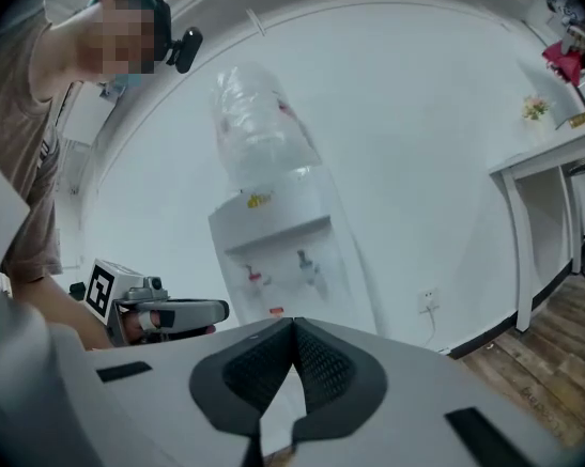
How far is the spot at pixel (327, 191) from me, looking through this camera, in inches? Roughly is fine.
11 in.
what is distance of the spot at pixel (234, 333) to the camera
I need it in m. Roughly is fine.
0.07 m.
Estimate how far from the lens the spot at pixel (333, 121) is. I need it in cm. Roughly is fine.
56 cm.
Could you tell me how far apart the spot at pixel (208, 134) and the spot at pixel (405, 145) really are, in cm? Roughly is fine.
94 cm.
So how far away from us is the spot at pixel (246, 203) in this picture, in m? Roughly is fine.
0.33 m.
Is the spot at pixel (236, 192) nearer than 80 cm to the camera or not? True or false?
True.
